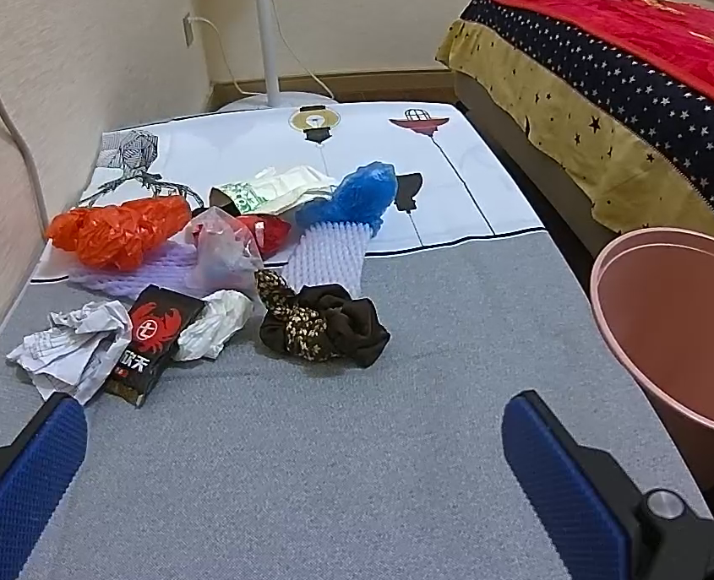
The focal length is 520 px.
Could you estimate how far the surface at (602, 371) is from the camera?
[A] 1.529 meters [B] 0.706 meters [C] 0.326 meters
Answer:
C
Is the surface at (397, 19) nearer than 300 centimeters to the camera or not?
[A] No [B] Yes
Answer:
B
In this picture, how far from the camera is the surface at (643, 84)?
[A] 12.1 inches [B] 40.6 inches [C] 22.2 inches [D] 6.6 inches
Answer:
C
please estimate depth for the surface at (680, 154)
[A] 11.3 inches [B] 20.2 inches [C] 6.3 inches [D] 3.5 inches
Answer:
B
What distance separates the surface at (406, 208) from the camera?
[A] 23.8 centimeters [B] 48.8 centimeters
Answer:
B
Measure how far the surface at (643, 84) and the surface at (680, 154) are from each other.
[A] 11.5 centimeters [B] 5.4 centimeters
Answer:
A
